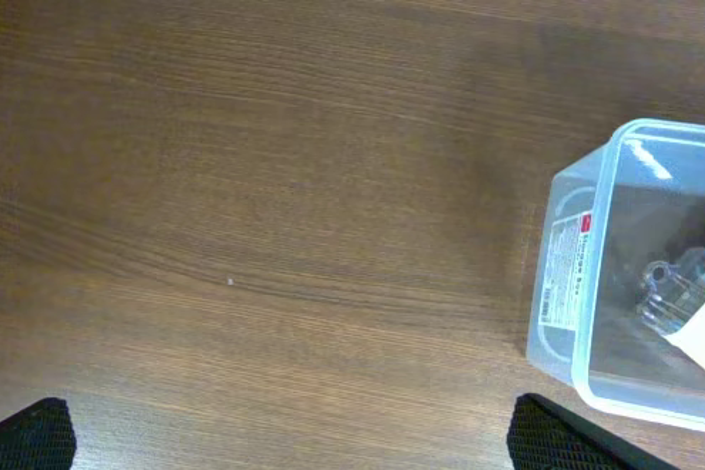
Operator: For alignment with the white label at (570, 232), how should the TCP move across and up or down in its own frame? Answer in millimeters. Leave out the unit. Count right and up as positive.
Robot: (194, -54)
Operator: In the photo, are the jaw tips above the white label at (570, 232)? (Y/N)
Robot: N.
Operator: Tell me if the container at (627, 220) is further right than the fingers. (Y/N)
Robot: Y.
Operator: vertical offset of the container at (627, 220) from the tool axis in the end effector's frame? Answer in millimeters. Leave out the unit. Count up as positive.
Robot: -67
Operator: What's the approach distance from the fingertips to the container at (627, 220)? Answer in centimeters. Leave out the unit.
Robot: 28.6
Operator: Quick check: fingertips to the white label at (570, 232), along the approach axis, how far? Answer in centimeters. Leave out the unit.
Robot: 22.8
